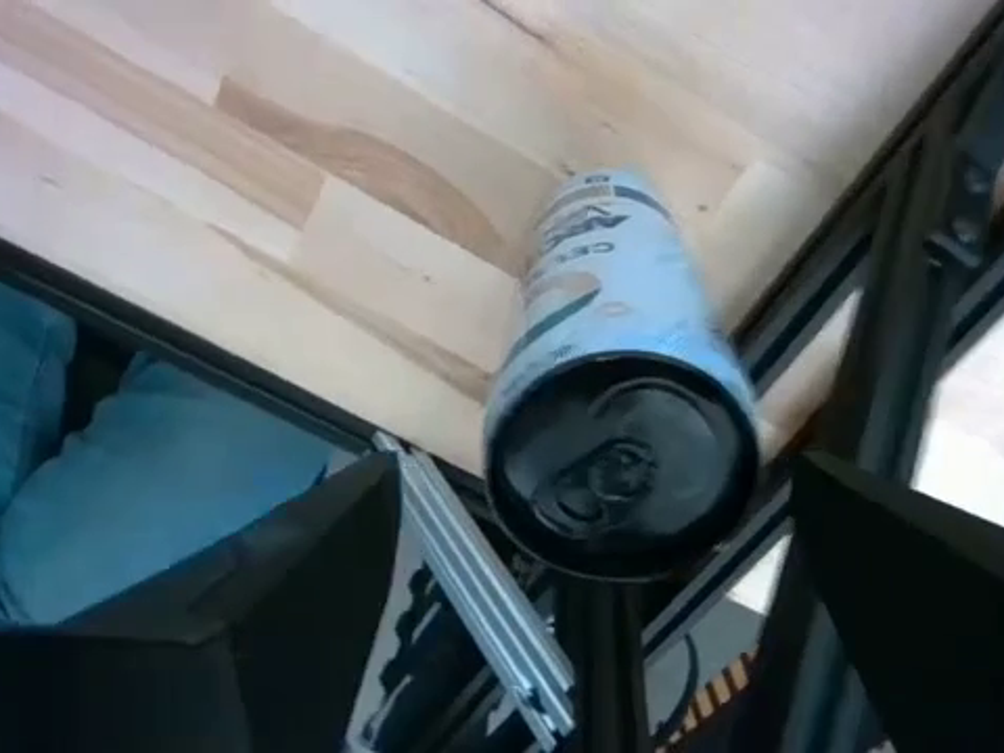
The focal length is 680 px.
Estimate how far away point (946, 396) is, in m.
0.296
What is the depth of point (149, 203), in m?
0.274
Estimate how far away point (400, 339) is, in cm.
30.1
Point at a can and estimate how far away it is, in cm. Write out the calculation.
Pixel: (622, 438)
Edge pixels: (510, 347), (754, 415)
Apparent span = √((754 − 510)² + (415 − 347)²) = 253 px
True span ≈ 5.1 cm
Depth = focal length × true span ÷ apparent span = 680 × 5.1 ÷ 253 = 13.7 cm
